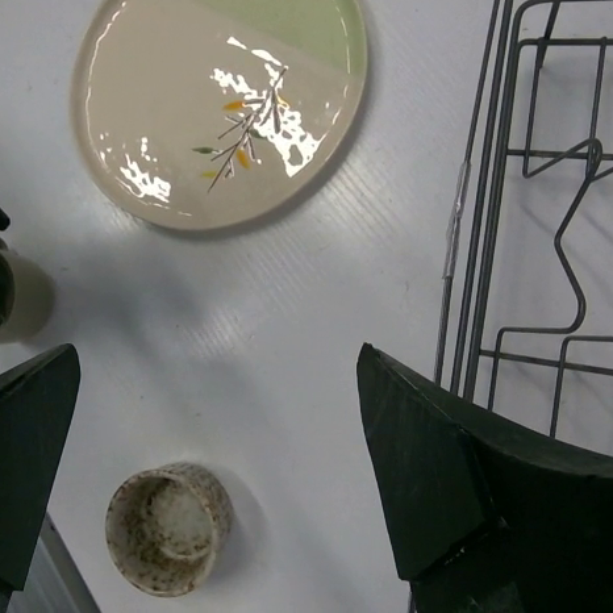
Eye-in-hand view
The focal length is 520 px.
Judging by eye, the small speckled bowl is 332 mm from the camera.
From the image, the width of the small speckled bowl is estimated at 71 mm.
The camera sees the sprig at a depth of 337 mm.
